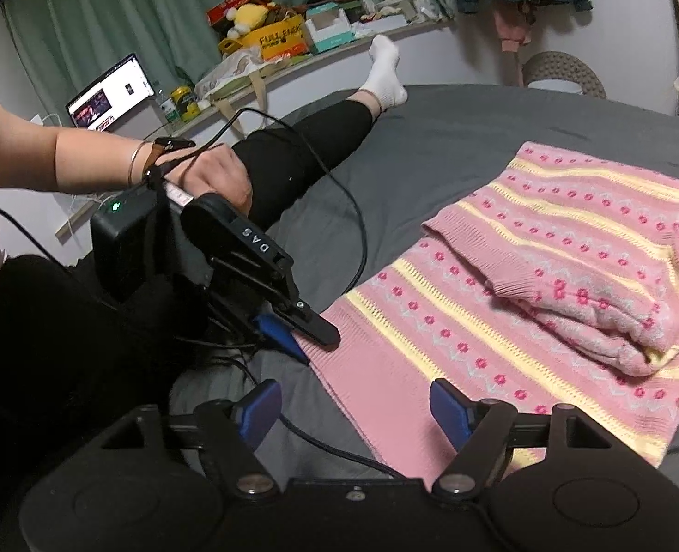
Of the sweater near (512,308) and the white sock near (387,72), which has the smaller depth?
The sweater, by the look of it.

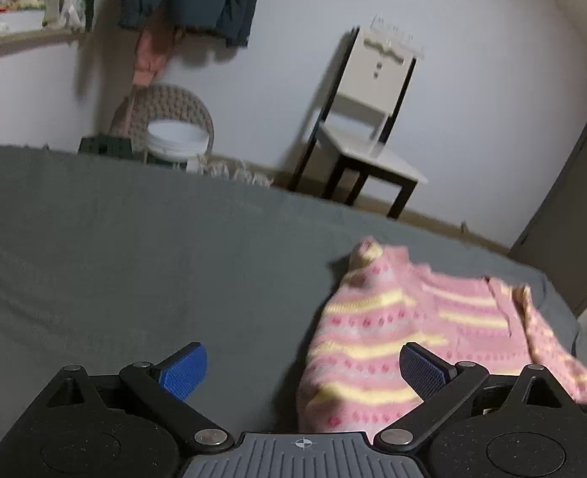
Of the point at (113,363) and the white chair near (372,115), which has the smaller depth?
The point at (113,363), by the look of it.

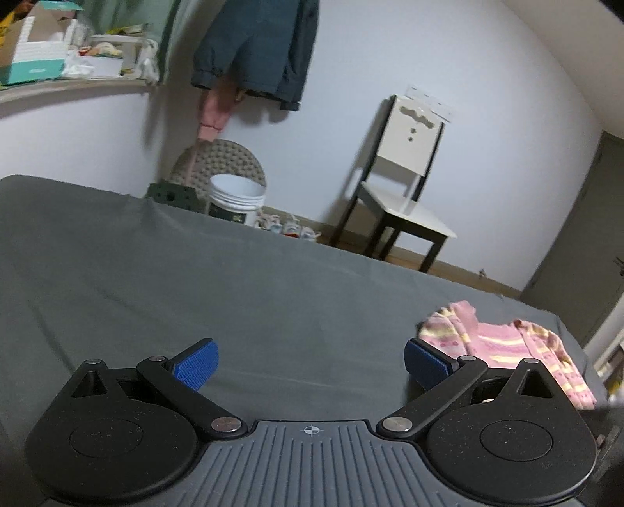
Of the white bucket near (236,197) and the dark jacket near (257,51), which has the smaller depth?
The dark jacket, by the look of it.

